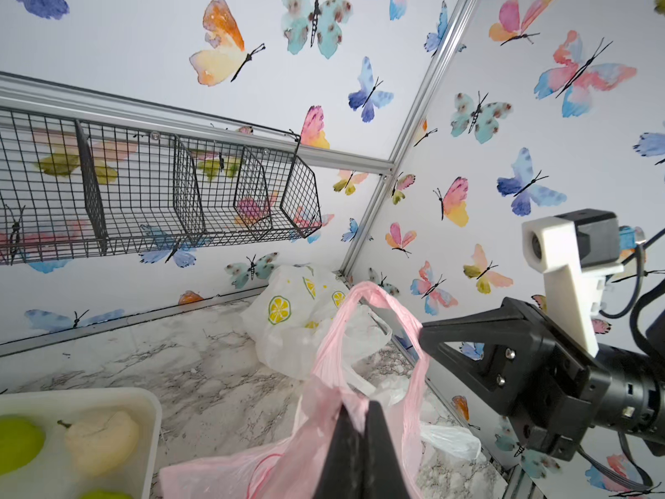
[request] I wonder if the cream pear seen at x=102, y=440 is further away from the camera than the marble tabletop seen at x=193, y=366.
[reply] No
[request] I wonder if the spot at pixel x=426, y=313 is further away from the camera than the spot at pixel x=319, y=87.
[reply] Yes
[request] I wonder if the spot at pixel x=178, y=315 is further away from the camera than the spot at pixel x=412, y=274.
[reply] No
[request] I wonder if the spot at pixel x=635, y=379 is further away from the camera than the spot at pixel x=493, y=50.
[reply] No
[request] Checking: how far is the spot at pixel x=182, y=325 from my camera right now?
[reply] 65.2 cm
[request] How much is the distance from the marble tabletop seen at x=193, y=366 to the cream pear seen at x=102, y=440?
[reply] 18.5 cm
